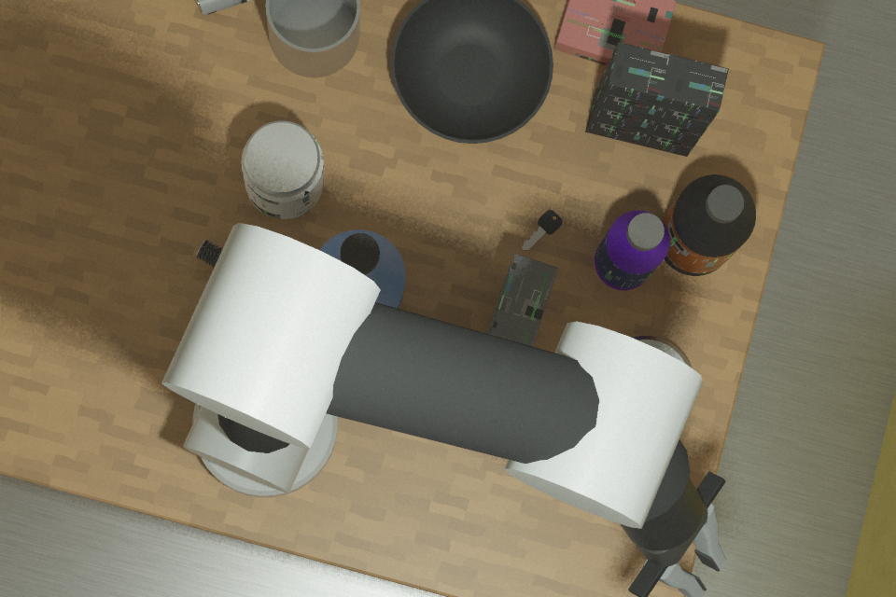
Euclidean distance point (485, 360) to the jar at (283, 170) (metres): 0.61
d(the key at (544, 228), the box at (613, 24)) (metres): 0.19
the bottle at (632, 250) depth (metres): 1.99
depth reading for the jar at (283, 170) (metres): 2.02
